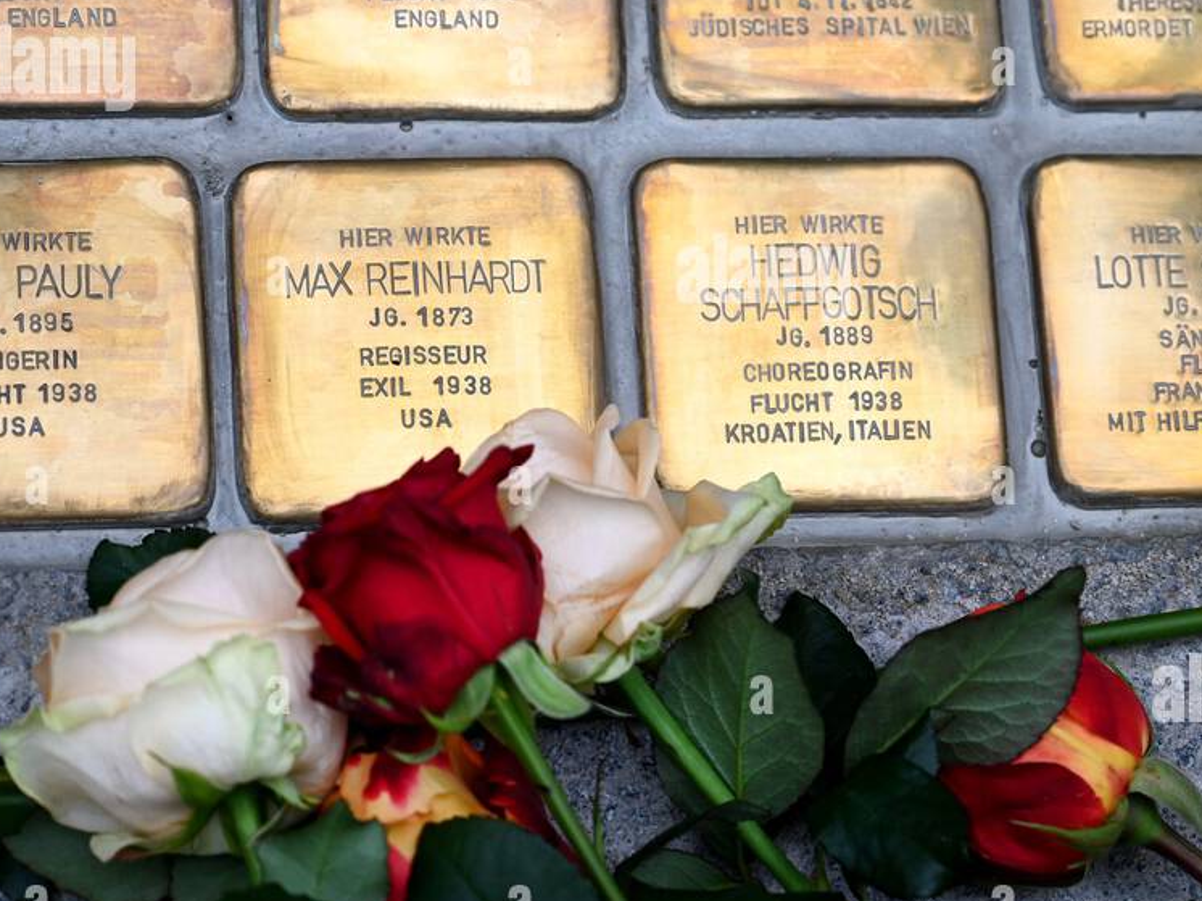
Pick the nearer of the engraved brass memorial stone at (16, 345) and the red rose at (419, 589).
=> The red rose, by the look of it.
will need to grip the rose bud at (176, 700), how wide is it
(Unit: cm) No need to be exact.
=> That'd be about 7cm.
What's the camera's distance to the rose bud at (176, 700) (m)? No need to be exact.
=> 0.71m or so.
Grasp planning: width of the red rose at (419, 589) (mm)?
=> Around 71mm, I'd say.
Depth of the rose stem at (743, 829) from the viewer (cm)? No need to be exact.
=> I'd say 79cm.
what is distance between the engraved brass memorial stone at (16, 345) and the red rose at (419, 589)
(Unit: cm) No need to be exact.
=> They're about 19cm apart.
